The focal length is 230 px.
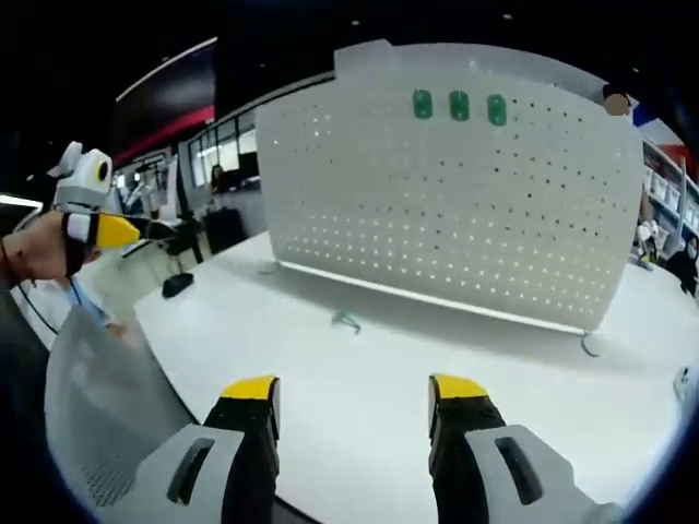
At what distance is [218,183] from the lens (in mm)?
2481

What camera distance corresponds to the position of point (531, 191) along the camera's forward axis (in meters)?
0.229

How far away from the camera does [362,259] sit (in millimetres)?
417

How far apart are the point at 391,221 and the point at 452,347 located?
0.212m

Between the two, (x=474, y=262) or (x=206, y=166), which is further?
(x=206, y=166)

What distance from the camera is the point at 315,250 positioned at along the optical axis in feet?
1.523

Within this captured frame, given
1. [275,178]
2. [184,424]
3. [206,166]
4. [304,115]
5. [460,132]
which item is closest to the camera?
[184,424]

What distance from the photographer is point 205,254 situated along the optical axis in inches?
101.37

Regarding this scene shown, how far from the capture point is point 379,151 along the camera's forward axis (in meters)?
0.311

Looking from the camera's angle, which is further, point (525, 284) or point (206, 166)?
point (206, 166)

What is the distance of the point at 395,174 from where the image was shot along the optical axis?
317 mm

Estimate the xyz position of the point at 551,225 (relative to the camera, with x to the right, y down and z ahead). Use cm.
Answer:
(27.4, -6.2, 23.0)

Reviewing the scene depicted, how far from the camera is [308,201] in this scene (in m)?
0.416

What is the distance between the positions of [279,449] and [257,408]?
0.167 m

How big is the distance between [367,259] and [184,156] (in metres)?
6.491

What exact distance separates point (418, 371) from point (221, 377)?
0.261 metres

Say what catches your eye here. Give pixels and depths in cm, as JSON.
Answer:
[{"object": "white table", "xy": [360, 360], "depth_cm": 28.4}, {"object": "white perforated mounting plate", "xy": [459, 207], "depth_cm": 29.4}, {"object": "small green hook assembly", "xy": [347, 319], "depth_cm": 35.4}]

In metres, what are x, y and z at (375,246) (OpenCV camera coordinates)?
(0.036, -0.041, 0.391)
